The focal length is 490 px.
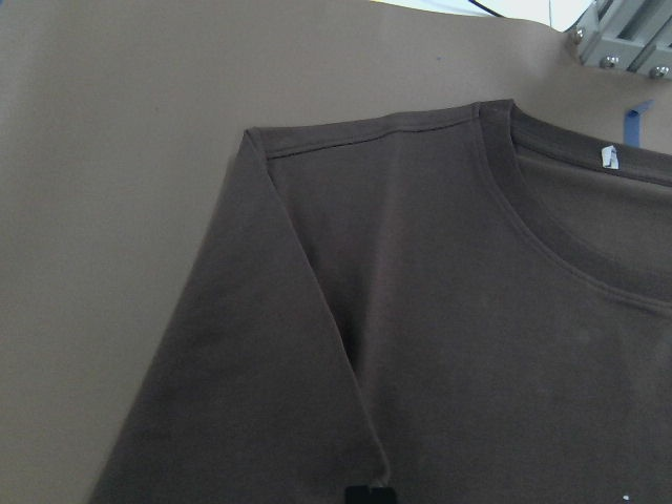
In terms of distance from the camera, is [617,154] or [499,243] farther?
[617,154]

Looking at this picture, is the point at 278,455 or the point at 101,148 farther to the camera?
the point at 101,148

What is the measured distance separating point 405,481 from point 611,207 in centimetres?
18.7

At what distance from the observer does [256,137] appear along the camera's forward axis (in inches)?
10.91

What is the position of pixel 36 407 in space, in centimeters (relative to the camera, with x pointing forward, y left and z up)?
(21.4, 13.2, -6.7)

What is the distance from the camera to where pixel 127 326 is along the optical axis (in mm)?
231

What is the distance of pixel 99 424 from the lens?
21.3 cm

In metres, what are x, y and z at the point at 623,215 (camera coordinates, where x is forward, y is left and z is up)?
(0.273, -0.160, 0.022)

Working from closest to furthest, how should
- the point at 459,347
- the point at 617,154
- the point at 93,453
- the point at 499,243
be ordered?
the point at 93,453 → the point at 459,347 → the point at 499,243 → the point at 617,154

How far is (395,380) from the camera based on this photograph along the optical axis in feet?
0.752

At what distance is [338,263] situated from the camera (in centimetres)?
25.1

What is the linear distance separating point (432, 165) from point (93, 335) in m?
0.196

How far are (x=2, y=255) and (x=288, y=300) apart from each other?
5.61 inches

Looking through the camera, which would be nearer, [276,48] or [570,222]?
[570,222]

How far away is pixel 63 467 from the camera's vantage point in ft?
0.673

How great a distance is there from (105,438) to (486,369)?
0.575 ft

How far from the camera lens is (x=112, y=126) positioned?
0.273 meters

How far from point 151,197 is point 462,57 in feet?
0.686

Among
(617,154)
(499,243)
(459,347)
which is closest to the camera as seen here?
(459,347)

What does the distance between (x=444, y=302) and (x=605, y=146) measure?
0.144m

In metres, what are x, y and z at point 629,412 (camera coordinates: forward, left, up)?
(0.230, -0.139, -0.075)

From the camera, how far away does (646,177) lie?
0.283 m

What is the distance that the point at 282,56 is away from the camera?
30.2 cm
